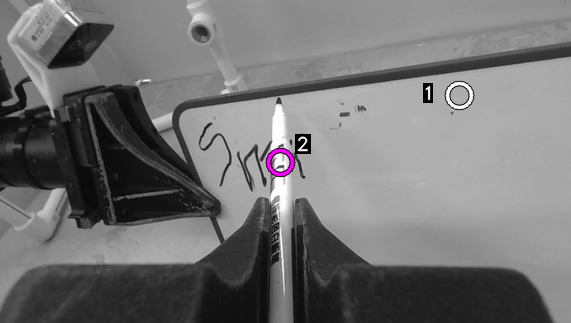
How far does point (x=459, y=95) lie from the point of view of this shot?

approx. 17.0 cm

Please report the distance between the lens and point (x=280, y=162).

approx. 15.4 cm

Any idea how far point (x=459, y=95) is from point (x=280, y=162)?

approx. 9.9 cm

